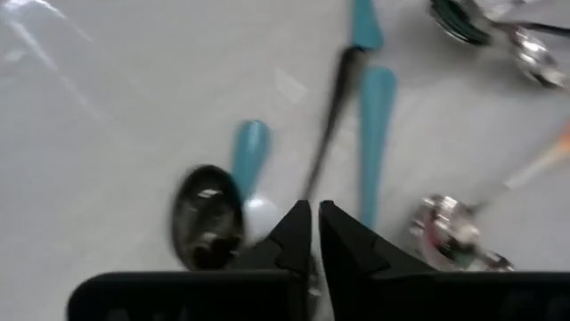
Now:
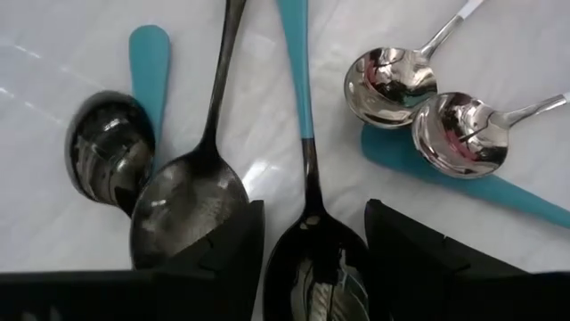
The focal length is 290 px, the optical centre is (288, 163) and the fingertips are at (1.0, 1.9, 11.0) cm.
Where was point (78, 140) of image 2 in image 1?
[183, 200]
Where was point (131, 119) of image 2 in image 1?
[225, 192]
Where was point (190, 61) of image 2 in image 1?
[282, 158]
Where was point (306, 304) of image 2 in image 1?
out of view
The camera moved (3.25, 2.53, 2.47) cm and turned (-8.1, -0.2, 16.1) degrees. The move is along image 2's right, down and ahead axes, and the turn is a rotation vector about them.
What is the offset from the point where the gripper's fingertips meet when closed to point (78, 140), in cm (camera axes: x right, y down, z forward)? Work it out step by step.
Match in image 1: (183, 200)
Lens distortion: small
With the camera's turn undone = (183, 200) rotated by (8.1, 0.2, -16.1) degrees = (194, 186)
Disparity in x = 194 - 78 = 116 px
Pixels from centre = 194 - 288 = -94 px
Depth = (focal length * move right - pixels from centre * move ahead) / disparity = (290 * 3.25 - (-94) * 2.47) / 116 = (942.5 - (-232.18)) / 116 = 1174.68 / 116 = 10.1 cm
Right of the camera = (x - centre x) * depth / focal length = (78 - 288) * 10.1 / 290 = -7.3 cm
Down from the camera = (y - centre y) * depth / focal length = (140 - 163) * 10.1 / 290 = -0.8 cm
From the fingertips = (right, down, depth) - fingertips = (-7.3, -0.8, 10.1) - (1.0, 1.9, 11.0) = (-8.3, -2.7, -0.9) cm
Would the fingertips close on that exact spot? no
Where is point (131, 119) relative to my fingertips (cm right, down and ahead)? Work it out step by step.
Match in image 1: (225, 192)
Lens distortion: small
With the camera's turn undone = (225, 192) rotated by (8.1, 0.2, -16.1) degrees = (231, 167)
Disparity in x = 231 - 131 = 100 px
Pixels from centre = 231 - 288 = -57 px
Depth = (focal length * move right - pixels from centre * move ahead) / disparity = (290 * 3.25 - (-57) * 2.47) / 100 = (942.5 - (-140.79)) / 100 = 1083.29 / 100 = 10.8 cm
Right of the camera = (x - centre x) * depth / focal length = (131 - 288) * 10.8 / 290 = -5.8 cm
Down from the camera = (y - centre y) * depth / focal length = (119 - 163) * 10.8 / 290 = -1.6 cm
From the fingertips = (right, down, depth) - fingertips = (-5.8, -1.6, 10.8) - (1.0, 1.9, 11.0) = (-6.8, -3.5, -0.2) cm
Would the fingertips close on that exact spot? no
